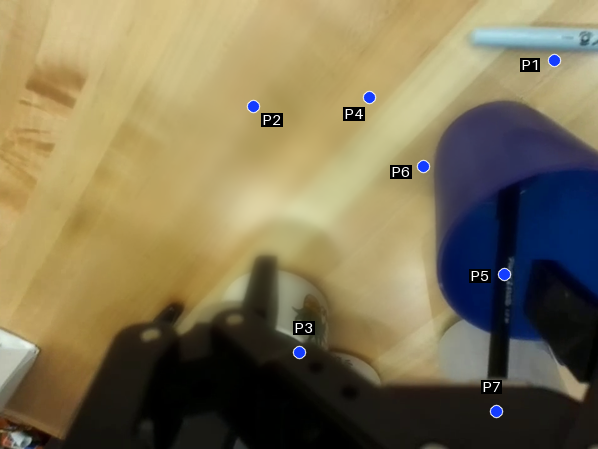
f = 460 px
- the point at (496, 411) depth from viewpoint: 3.4 inches
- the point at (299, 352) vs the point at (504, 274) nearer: The point at (299, 352)
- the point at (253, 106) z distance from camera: 10.0 inches
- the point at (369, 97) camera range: 9.5 inches
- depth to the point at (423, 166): 10.2 inches
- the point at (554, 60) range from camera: 8.6 inches
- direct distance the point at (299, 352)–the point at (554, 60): 8.1 inches
